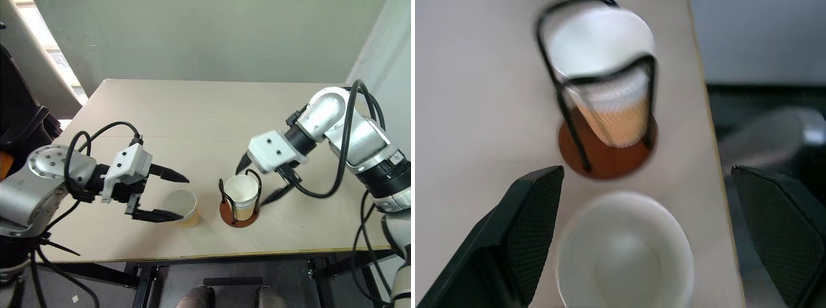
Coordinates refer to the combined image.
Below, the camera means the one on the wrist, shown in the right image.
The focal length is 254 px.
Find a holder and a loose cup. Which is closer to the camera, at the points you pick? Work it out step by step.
Holder: at (601, 78), depth ≈ 15.4 cm
Loose cup: at (624, 253), depth ≈ 20.7 cm
Comparison: 15.4 < 20.7
Closer: holder
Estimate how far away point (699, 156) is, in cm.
25.7
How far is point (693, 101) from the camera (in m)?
0.29
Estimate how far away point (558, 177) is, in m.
0.10
